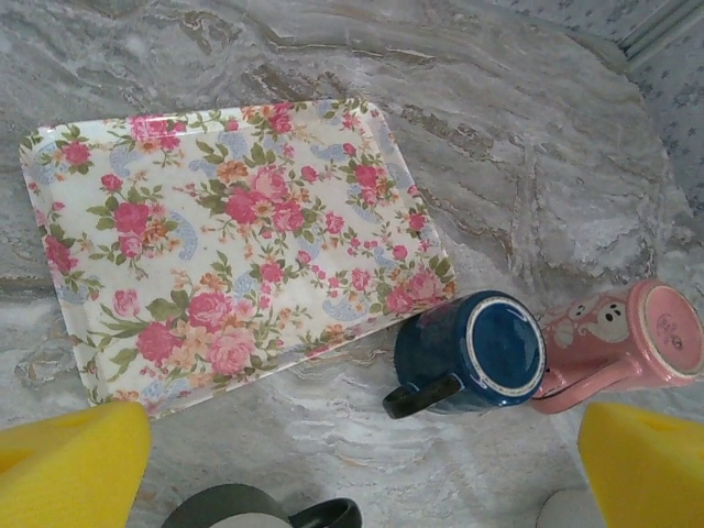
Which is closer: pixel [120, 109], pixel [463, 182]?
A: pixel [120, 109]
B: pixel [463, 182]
A
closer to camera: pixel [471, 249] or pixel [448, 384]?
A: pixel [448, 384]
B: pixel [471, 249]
A
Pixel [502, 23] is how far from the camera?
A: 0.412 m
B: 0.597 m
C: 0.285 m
B
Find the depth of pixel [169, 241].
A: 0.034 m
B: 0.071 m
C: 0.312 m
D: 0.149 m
C
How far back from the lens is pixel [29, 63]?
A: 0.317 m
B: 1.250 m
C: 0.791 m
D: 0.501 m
A
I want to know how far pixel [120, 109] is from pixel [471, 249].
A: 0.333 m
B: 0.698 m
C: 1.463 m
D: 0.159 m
A
